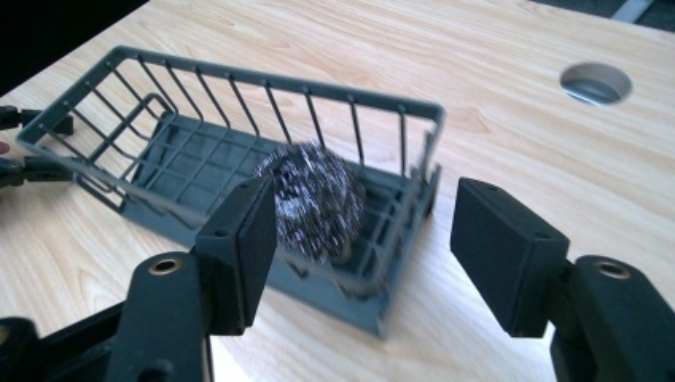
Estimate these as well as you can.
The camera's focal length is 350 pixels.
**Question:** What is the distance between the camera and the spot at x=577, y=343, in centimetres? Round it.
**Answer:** The camera is 7 centimetres from the spot at x=577, y=343.

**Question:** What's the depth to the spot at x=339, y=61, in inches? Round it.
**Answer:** That's 14 inches.

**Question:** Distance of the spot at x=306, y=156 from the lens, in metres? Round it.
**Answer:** 0.20 metres, roughly.

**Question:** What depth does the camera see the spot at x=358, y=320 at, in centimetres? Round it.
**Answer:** 20 centimetres from the camera.

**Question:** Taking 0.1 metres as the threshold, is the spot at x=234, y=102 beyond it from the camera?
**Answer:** yes

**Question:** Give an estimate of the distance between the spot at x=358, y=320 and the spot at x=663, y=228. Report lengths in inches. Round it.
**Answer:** Roughly 8 inches in a straight line.

